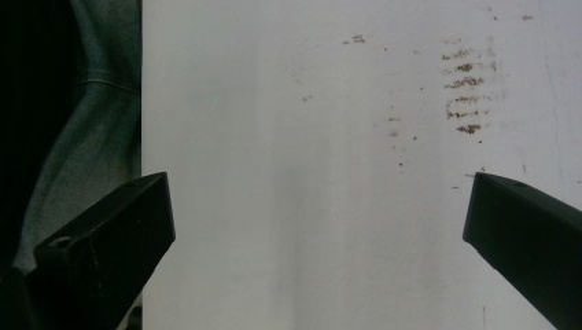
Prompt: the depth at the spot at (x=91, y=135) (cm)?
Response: 31.6 cm

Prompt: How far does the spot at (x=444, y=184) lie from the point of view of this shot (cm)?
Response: 21.0 cm

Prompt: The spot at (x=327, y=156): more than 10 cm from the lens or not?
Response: yes

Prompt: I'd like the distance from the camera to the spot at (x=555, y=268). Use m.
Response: 0.069 m

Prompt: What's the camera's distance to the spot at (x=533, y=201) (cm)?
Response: 7.4 cm

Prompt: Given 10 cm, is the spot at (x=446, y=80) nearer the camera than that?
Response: no

